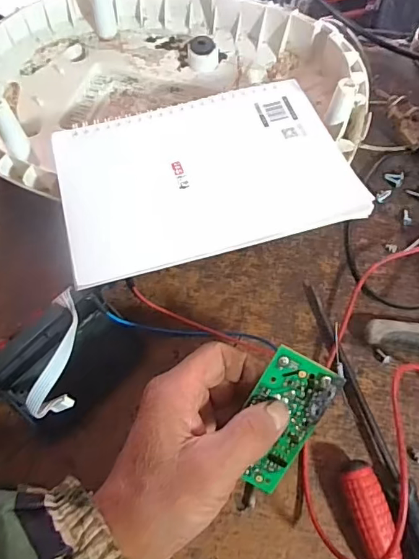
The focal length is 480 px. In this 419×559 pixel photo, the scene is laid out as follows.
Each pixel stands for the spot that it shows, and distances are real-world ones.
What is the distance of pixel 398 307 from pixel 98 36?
38.8 cm

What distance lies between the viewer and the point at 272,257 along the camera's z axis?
39.4cm

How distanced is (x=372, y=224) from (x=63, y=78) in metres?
0.32

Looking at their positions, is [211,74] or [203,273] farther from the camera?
[211,74]

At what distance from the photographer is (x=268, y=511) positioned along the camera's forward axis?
312 mm

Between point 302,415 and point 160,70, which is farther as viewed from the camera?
point 160,70

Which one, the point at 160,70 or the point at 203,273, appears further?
the point at 160,70

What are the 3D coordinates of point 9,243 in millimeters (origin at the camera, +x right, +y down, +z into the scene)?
(-169, -30, 399)

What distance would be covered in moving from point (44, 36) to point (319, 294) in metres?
0.37

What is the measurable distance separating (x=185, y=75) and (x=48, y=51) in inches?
5.61

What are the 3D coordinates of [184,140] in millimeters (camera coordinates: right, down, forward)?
(-19, -106, 364)

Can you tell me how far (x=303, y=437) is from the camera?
11.41 inches

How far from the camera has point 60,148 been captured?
0.36 metres

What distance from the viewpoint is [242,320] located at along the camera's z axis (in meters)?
0.37

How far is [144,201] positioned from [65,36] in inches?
10.27

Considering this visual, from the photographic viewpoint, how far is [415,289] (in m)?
0.38

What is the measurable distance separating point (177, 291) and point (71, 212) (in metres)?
0.10

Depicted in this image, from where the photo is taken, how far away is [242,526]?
30.8cm

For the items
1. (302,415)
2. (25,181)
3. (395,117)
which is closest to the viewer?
(302,415)

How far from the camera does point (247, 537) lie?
0.30m

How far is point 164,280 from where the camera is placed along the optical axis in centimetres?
38.3

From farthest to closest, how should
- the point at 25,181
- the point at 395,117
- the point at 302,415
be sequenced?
1. the point at 395,117
2. the point at 25,181
3. the point at 302,415

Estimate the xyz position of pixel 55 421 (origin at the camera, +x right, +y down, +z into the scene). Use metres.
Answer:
(-0.107, 0.099, 0.330)
